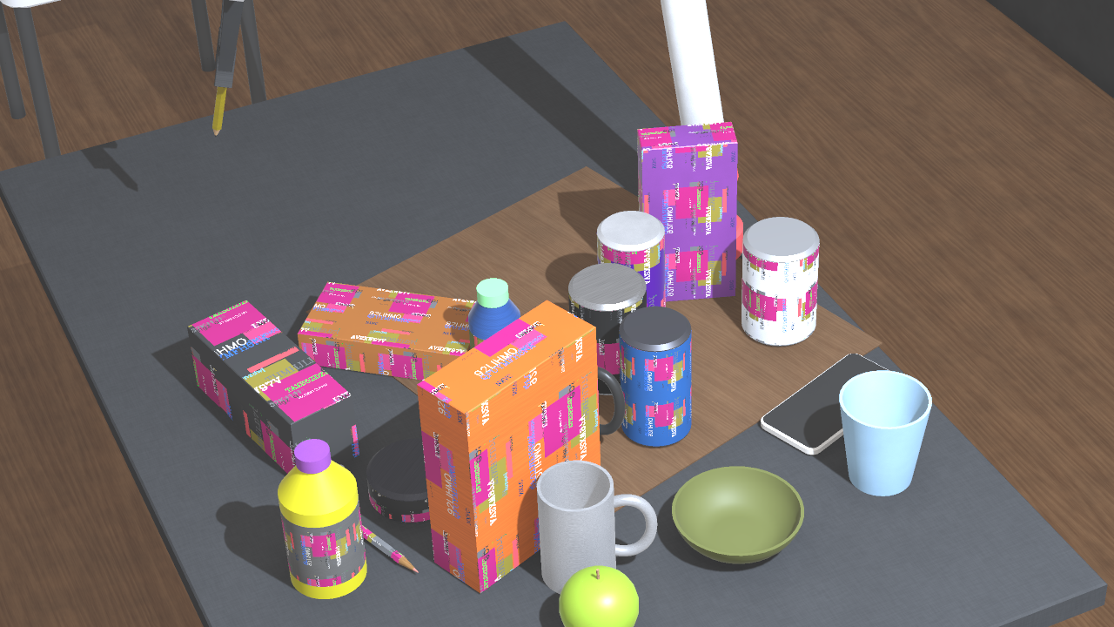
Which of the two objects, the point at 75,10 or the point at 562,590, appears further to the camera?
the point at 75,10

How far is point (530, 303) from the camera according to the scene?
7.371 ft

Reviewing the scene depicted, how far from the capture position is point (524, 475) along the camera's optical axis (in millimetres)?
1890

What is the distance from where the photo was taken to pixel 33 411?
11.515 feet

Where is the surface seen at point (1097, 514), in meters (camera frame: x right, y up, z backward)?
(0.792, -0.294, -3.227)

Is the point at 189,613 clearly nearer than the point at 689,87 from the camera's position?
No

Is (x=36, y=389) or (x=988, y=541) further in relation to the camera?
(x=36, y=389)

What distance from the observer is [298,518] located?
6.120 ft

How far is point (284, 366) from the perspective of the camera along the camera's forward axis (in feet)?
6.766

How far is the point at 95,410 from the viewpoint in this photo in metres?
3.506

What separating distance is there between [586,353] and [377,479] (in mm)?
245

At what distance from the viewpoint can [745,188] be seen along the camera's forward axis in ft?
12.909

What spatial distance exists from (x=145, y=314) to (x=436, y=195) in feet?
1.158

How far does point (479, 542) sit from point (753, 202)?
2.097 metres

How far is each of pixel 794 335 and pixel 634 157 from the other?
382 mm

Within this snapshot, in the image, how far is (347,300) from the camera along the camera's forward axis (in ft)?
7.208

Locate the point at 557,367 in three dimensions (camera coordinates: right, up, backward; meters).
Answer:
(0.000, -0.045, -1.860)
